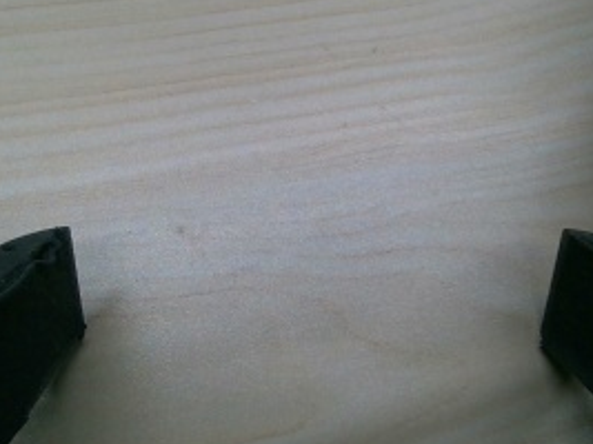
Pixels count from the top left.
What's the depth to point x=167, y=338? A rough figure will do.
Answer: Approximately 4 inches.
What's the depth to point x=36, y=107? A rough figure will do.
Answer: Approximately 5 inches.
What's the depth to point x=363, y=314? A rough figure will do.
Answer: Approximately 4 inches.
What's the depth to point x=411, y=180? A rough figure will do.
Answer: Approximately 5 inches.
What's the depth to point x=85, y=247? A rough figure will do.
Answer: Approximately 4 inches.
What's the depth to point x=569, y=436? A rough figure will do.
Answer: Approximately 4 inches.
